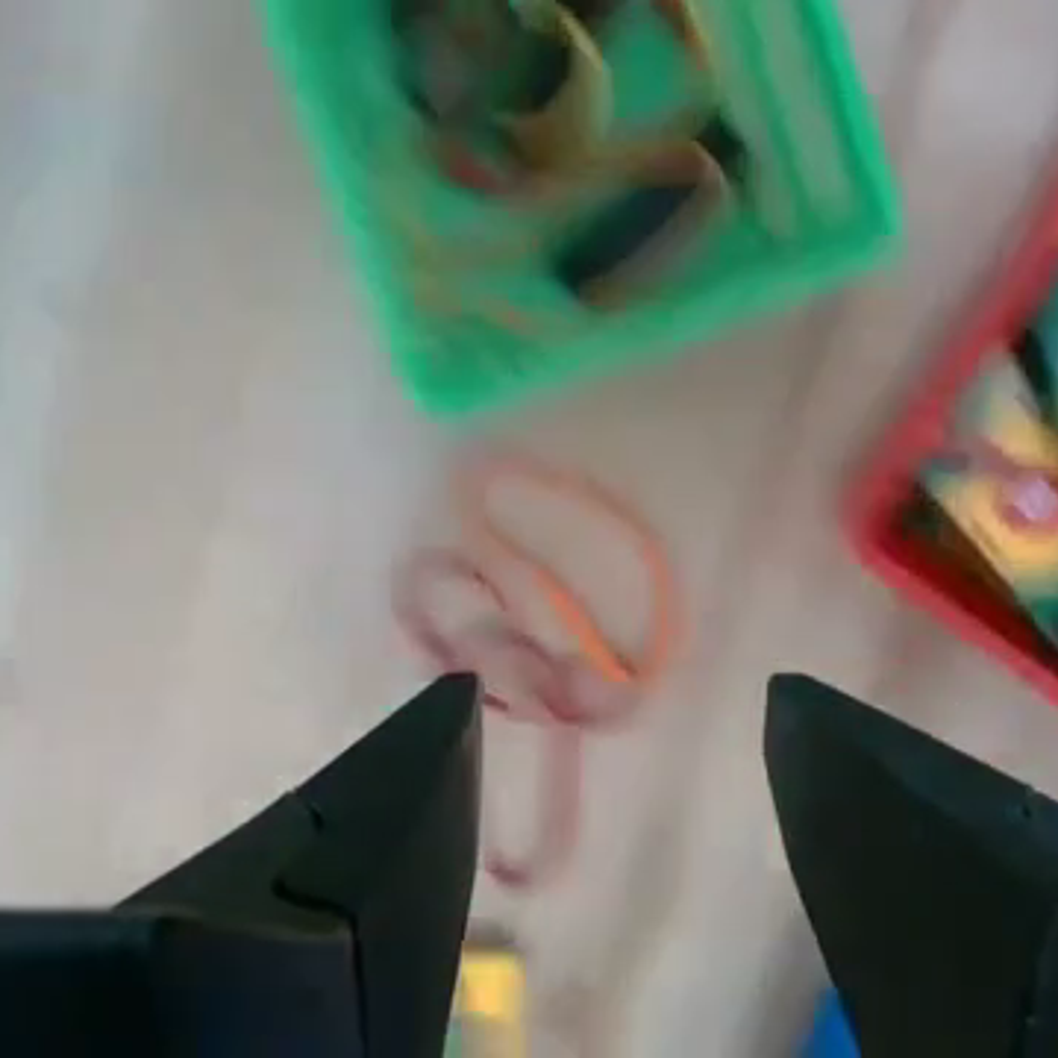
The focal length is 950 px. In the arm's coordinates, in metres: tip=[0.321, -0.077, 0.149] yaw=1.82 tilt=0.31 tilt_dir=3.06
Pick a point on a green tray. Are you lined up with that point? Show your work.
Green tray: at (577, 177)
Spot straight below the gripper: (523, 575)
Gap right in the picture ≈ 0.014 m
Gap up in the picture ≈ 0.105 m
Picture right, in the arm's axes = (cos(yaw), sin(yaw)) = (cos(1.82), sin(1.82)) = (-0.247, 0.969)
Picture up, in the arm's axes = (-sin(yaw), cos(yaw)) = (-0.969, -0.247)
Move = gap right · picture right + gap up · picture up = 0.014 · (-0.247, 0.969) + 0.105 · (-0.969, -0.247) = (-0.105, -0.012) m
New position = tip + move = (0.321, -0.077) + (-0.105, -0.012) = (0.216, -0.089) m
Length of the move = √((-0.105)² + (-0.012)²) = 0.106 m
Lined up (within 0.02 m)? 0.106 ≥ 0.02, so no
